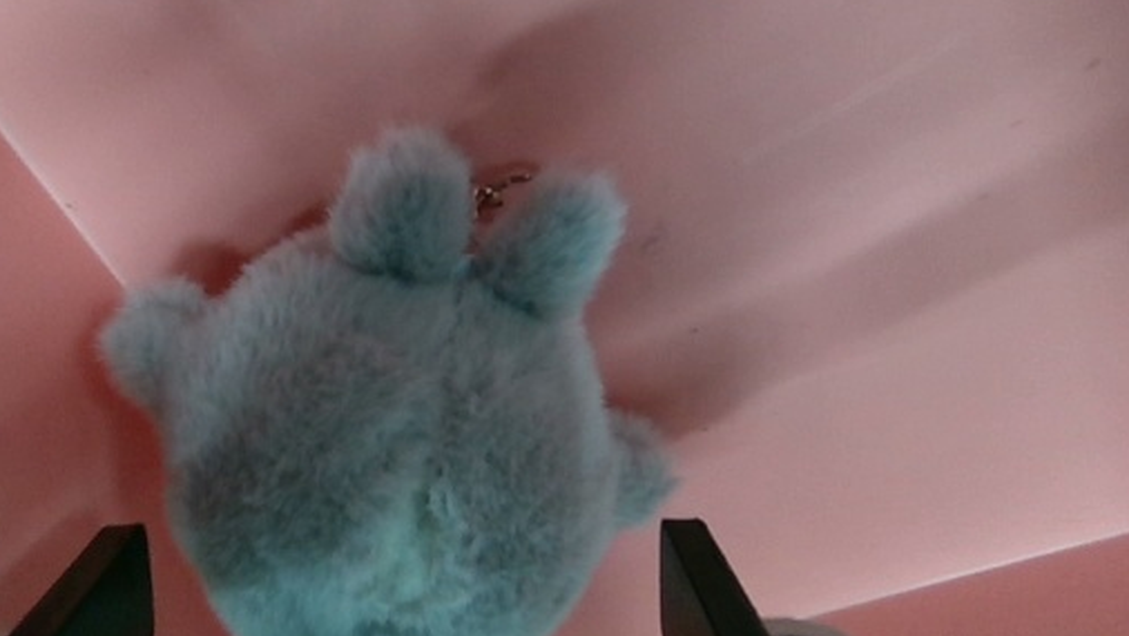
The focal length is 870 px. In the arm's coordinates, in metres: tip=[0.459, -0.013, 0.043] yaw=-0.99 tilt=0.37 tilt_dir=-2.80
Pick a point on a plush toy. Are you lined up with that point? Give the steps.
Plush toy: at (404, 469)
Going straight down, the gripper lands at: (405, 536)
Offset right in the picture: about 0.003 m
Offset up in the picture: about 0.030 m
Picture right, in the arm's axes = (cos(yaw), sin(yaw)) = (cos(-0.99), sin(-0.99)) = (0.549, -0.836)
Picture up, in the arm's axes = (-sin(yaw), cos(yaw)) = (0.836, 0.549)
Move = offset right * picture right + offset up * picture up = 0.003 * (0.549, -0.836) + 0.030 * (0.836, 0.549) = (0.027, 0.014) m
New position = tip + move = (0.459, -0.013) + (0.027, 0.014) = (0.486, 0.001) m
Length of the move = sqrt(0.027^2 + 0.014^2) = 0.030 m
Lined up (within 0.02 m)? 0.030 >= 0.02, so no
